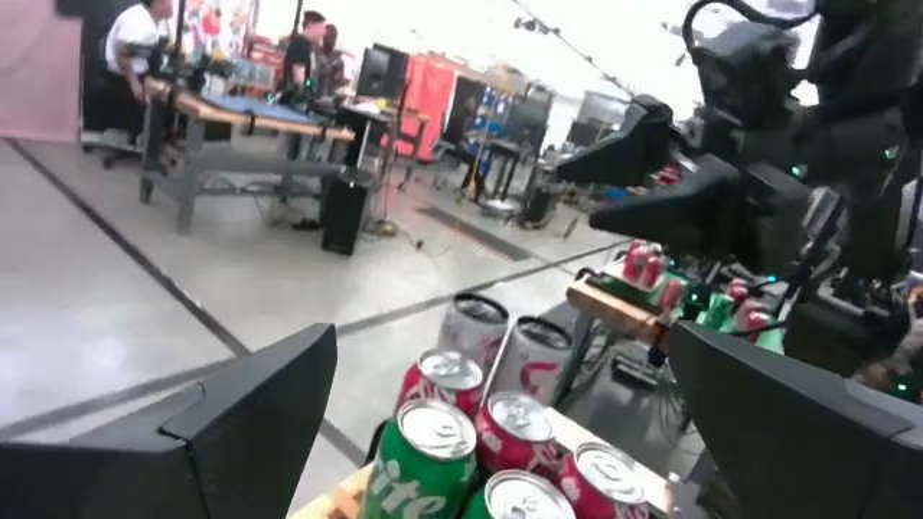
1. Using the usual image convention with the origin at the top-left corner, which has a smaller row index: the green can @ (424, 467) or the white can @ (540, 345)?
The white can
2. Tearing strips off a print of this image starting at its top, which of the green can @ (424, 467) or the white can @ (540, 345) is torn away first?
The white can
